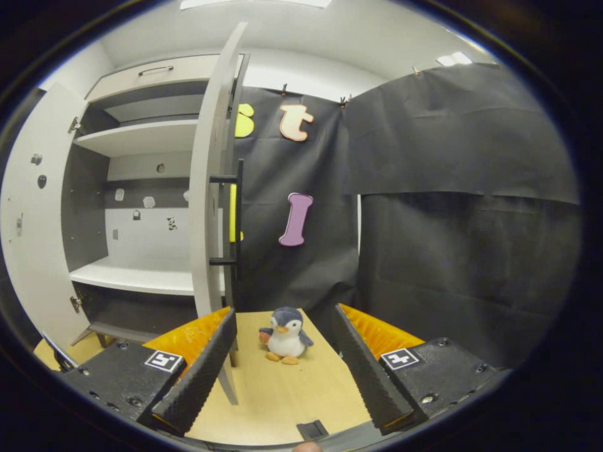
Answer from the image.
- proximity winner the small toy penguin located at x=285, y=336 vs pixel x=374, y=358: pixel x=374, y=358
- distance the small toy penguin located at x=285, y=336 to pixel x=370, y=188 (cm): 77
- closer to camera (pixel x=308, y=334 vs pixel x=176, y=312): pixel x=176, y=312
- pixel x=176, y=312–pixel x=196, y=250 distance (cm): 57
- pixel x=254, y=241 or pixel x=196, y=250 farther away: pixel x=254, y=241
